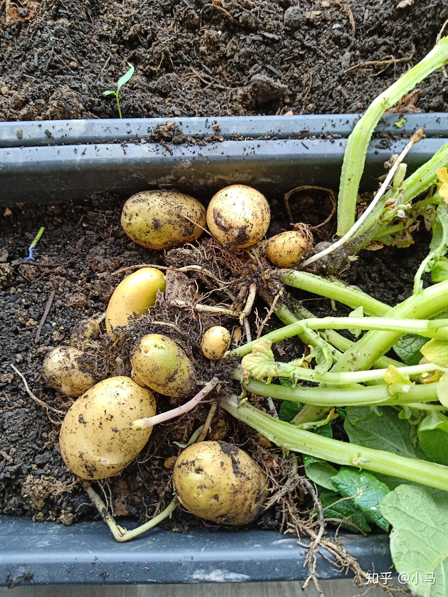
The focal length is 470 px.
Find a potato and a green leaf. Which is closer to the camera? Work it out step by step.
Potato: pixel (105, 428), depth ≈ 33.8 cm
Green leaf: pixel (381, 432), depth ≈ 37.3 cm
Comparison: 33.8 < 37.3
Closer: potato
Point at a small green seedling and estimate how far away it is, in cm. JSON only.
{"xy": [121, 85], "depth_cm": 41.4}
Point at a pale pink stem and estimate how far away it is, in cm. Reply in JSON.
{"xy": [174, 411], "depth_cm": 34.1}
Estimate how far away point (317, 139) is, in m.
0.39
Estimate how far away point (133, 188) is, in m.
0.41
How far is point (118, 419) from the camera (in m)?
0.34
